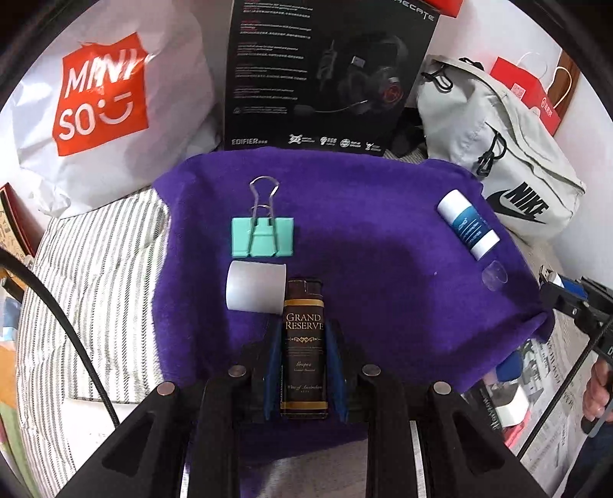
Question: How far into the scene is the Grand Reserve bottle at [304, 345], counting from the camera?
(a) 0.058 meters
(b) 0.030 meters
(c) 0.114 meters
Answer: c

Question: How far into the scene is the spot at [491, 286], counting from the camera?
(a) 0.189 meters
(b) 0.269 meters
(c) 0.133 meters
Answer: a

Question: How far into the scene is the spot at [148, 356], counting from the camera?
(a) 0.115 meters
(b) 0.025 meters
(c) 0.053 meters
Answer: a

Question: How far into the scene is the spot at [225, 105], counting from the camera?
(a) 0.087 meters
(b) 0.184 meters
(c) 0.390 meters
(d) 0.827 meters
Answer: b

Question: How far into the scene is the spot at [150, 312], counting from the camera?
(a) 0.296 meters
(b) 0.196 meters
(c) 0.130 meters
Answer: c

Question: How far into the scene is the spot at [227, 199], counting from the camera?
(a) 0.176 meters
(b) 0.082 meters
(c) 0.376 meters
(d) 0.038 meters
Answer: a

